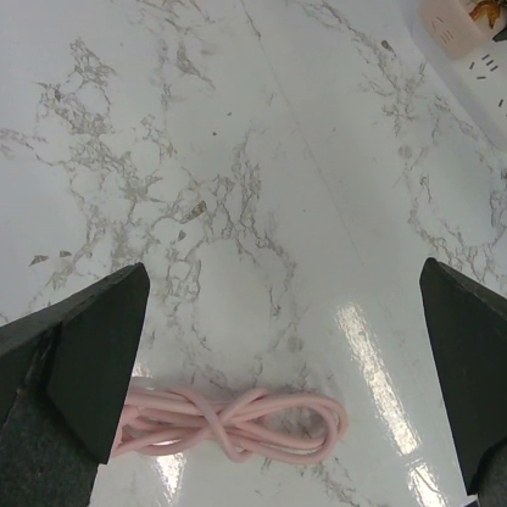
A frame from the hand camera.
(1) Quick one, camera's view: which side of the white power strip is closer to the gripper, right or left?
Solution: left
(2) If the photo were flipped horizontally, which side would the white power strip be on, left or right?
Solution: left
